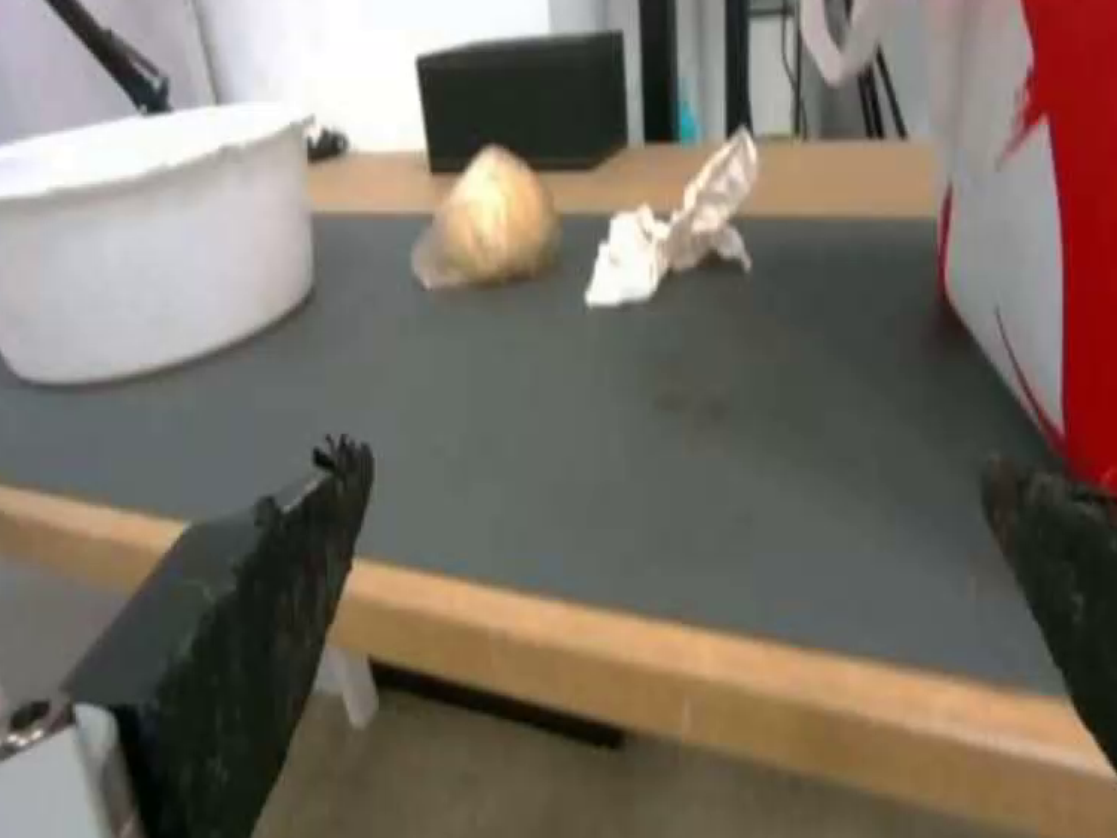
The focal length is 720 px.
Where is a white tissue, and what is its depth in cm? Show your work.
Location: (642, 248)
Edges: (590, 305), (746, 197)
Size in the image = √((746 − 590)² + (305 − 197)²) = 190 px
True size ≈ 11.3 cm
Distance from the camera = focal length × true size ÷ size in the image = 720 × 11.3 ÷ 190 = 42.8 cm
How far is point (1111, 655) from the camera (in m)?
0.091
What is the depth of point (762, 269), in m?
0.480
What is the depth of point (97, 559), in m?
0.337
